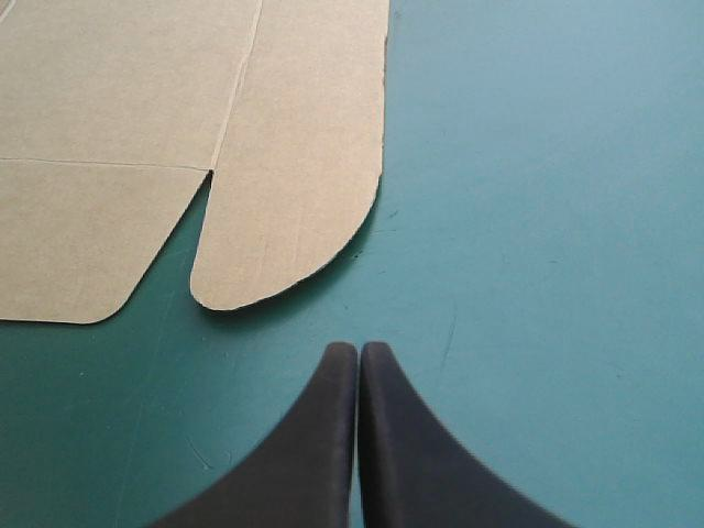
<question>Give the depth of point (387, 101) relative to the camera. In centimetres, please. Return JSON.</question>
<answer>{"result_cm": 33.2}</answer>
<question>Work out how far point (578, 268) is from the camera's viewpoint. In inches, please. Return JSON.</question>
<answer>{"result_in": 10.3}</answer>
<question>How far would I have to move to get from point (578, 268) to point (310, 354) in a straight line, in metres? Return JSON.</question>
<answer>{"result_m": 0.133}</answer>
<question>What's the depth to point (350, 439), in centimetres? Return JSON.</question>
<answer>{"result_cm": 8.5}</answer>
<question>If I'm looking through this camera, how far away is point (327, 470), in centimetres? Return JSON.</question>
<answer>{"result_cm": 7.2}</answer>
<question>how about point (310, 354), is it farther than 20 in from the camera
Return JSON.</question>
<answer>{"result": false}</answer>
